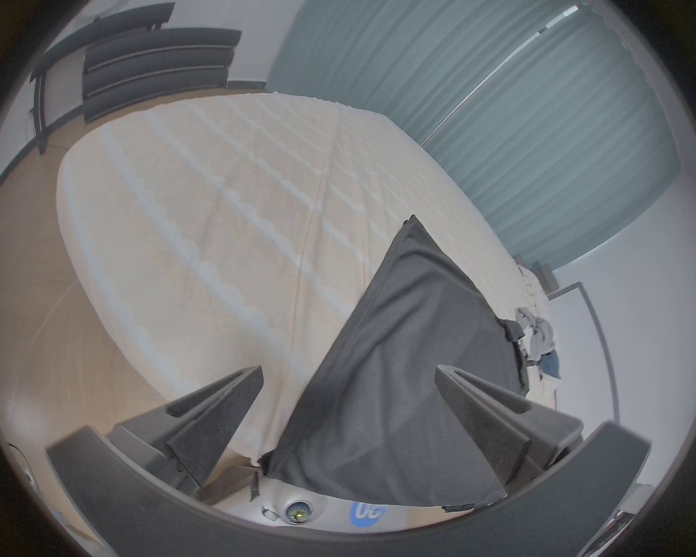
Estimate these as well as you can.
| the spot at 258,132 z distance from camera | 249 millimetres |
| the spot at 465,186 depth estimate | 1246 millimetres |
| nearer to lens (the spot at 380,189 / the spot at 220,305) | the spot at 220,305 |
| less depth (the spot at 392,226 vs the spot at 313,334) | the spot at 313,334 |
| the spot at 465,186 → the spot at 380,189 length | 1360 millimetres |
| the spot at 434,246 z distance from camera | 348 millimetres |
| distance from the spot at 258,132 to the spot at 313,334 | 329 millimetres |
